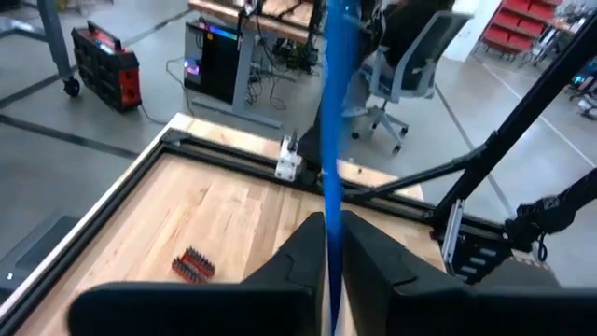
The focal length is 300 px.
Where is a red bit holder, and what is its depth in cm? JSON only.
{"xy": [193, 257], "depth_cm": 53.2}
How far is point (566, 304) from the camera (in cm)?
3.4
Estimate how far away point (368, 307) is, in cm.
7.0
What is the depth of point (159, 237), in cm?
57.4
